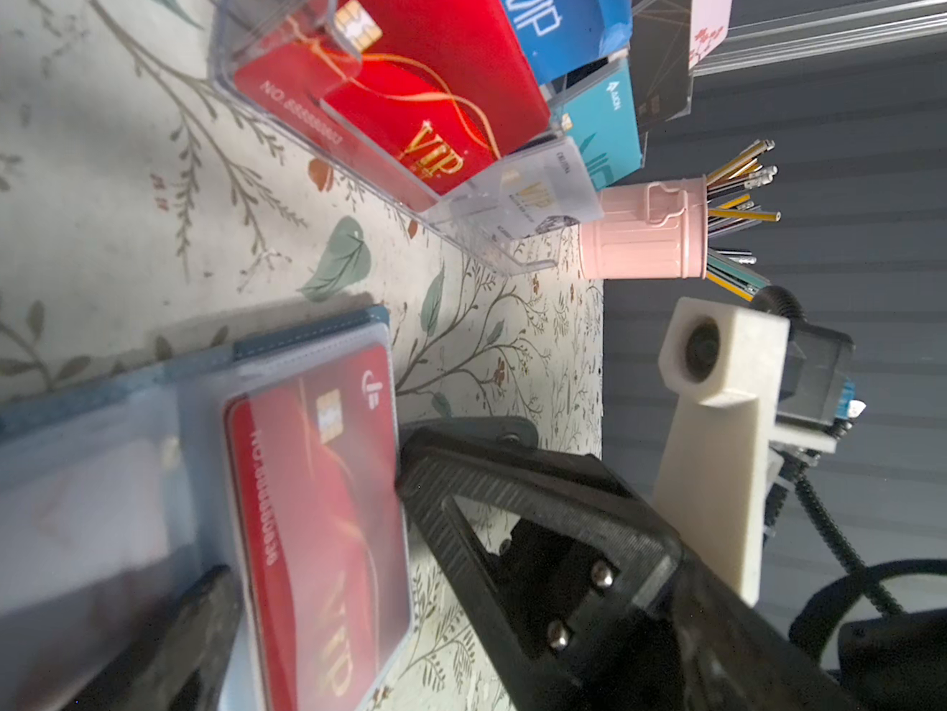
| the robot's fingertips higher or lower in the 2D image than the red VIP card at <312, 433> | lower |
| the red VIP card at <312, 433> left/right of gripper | left |
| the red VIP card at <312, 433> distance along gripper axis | 2.9 centimeters |
